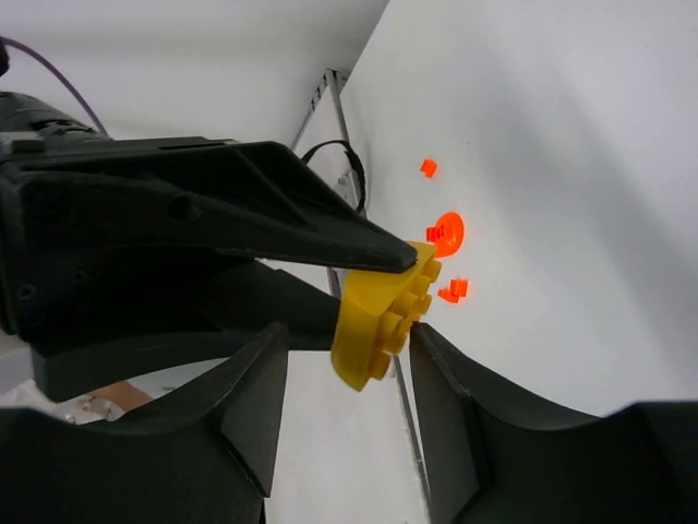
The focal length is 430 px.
Input: Estimate how far from the lens the yellow lego at (382,302) is. A rough figure will do.
Output: The depth of the yellow lego at (382,302) is 5 inches.
Input: Does aligning the hand with the yellow lego at (382,302) involve moving right? Reply YES or NO.
Output: YES.
